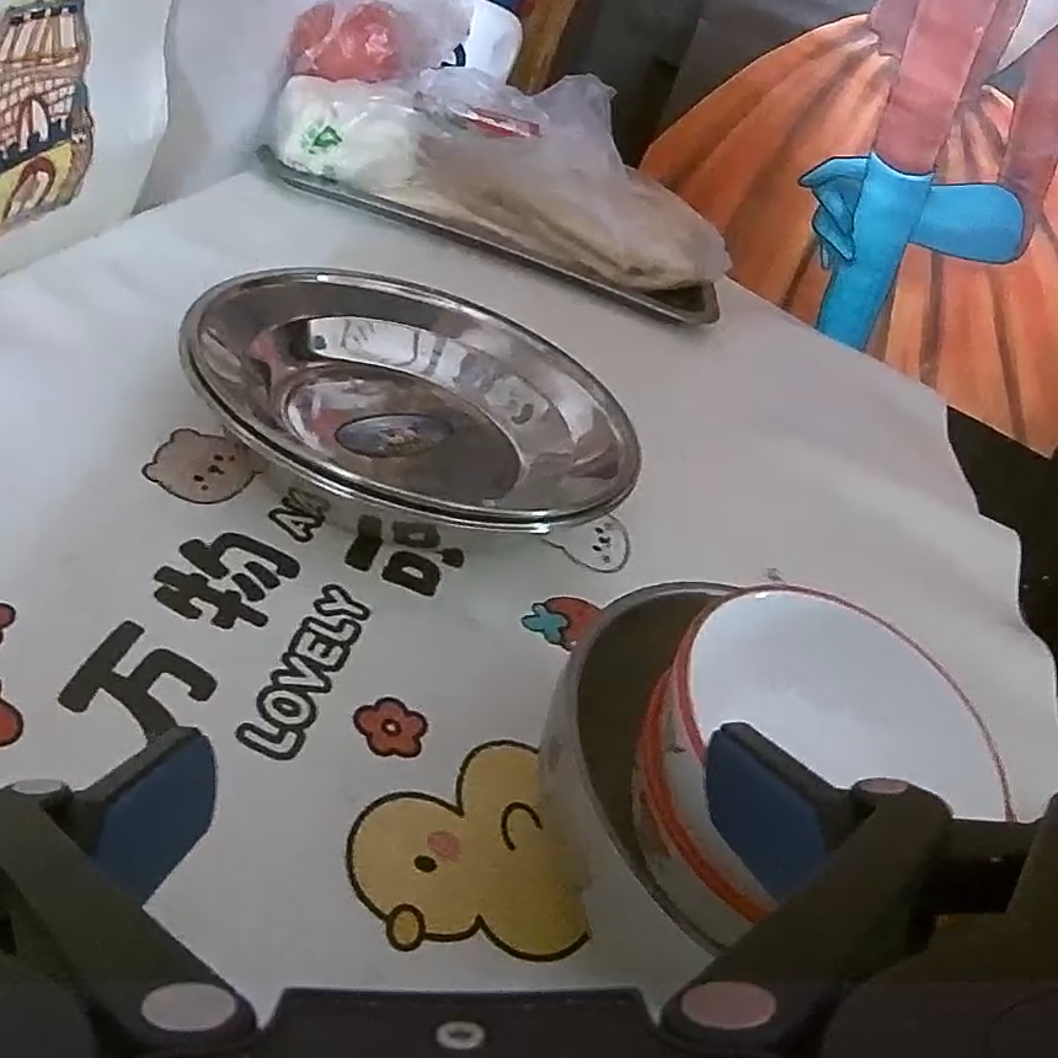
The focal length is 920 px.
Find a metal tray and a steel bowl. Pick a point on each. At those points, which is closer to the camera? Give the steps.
Metal tray: at (693, 308), depth ≈ 56.6 cm
Steel bowl: at (391, 397), depth ≈ 35.2 cm
Comparison: 35.2 < 56.6
Closer to the camera: steel bowl
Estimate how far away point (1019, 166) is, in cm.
81.2
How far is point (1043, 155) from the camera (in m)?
0.797
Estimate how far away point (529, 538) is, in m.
0.324
